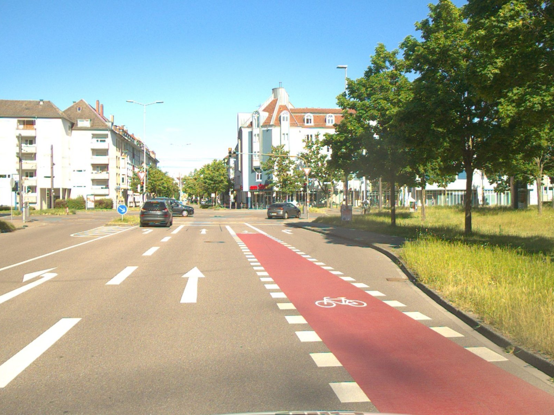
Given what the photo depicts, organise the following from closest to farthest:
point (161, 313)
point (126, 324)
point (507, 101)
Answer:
point (126, 324) < point (161, 313) < point (507, 101)

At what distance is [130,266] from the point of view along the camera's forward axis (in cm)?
1408

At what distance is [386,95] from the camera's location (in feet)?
91.4

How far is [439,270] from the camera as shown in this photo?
417 inches

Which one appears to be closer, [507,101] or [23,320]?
[23,320]

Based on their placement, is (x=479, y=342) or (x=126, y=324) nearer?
(x=479, y=342)

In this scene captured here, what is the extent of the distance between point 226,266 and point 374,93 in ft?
63.0

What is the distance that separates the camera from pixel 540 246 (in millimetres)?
15988

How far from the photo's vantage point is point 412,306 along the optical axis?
8.69 m

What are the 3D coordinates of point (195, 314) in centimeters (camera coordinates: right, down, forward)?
(-115, 145, 795)

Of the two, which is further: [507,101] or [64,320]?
[507,101]

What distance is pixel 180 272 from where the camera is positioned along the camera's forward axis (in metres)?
12.9

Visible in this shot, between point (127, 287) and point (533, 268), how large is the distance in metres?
7.37

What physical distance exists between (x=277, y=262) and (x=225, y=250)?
4102 millimetres

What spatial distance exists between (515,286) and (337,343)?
3263 mm

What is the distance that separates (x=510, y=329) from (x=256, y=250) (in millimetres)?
12943

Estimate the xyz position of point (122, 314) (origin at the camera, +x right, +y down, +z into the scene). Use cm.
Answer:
(-221, 145, 806)

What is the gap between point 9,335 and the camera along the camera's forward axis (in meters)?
6.72

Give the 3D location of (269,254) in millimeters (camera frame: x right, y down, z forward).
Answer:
(-243, 1407, 17676)

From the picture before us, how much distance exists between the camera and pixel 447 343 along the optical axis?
636 centimetres

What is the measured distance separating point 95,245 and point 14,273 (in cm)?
863

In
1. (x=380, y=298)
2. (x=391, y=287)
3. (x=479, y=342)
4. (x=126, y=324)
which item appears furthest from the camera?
(x=391, y=287)

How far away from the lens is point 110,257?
16683 millimetres
